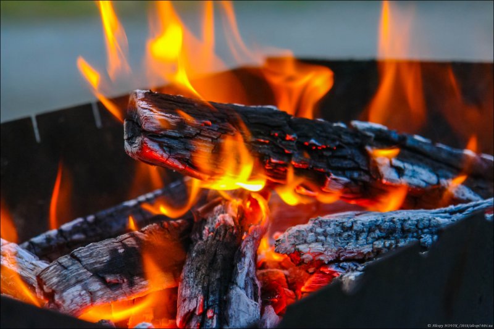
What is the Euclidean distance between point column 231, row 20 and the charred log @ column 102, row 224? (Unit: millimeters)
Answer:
378mm
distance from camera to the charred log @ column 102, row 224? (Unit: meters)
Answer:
0.706m
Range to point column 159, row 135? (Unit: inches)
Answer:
22.1in
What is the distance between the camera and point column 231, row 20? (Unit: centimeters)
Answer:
98.0cm
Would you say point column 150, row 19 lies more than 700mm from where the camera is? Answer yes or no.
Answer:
Yes
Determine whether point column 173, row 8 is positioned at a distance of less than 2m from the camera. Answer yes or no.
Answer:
Yes
